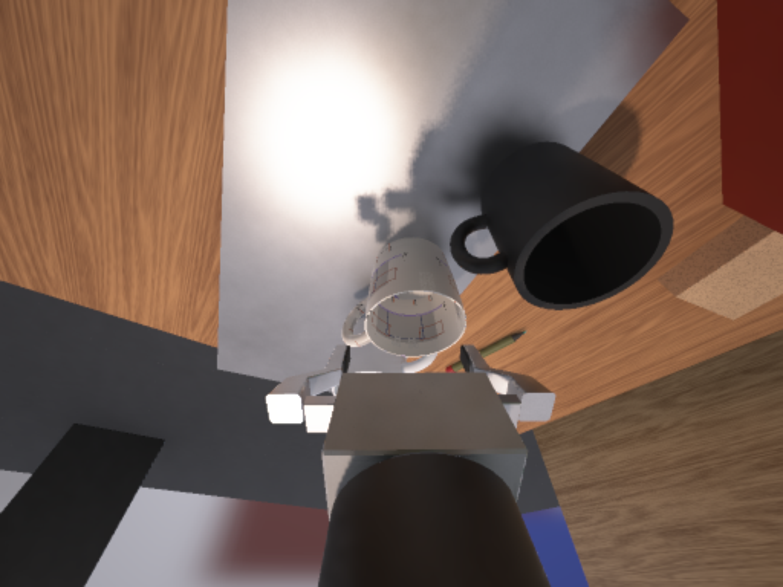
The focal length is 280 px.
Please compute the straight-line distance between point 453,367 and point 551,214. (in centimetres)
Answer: 25.2 centimeters
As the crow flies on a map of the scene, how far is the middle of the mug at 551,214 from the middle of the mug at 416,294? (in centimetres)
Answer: 10.8 centimeters
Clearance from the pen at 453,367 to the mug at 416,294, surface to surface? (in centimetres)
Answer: 11.2 centimeters
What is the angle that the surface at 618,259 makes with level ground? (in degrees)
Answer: 89°
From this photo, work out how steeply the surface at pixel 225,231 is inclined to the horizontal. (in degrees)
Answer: 3°
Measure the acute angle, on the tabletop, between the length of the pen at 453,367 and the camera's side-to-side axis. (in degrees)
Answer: 47°
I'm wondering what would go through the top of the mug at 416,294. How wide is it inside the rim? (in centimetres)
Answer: 7.0 centimeters
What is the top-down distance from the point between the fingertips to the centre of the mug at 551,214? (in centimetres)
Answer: 10.8 centimeters
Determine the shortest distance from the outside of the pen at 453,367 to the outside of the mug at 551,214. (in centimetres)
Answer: 12.1 centimeters
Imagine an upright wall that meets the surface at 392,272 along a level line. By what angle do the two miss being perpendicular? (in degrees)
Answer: 87°
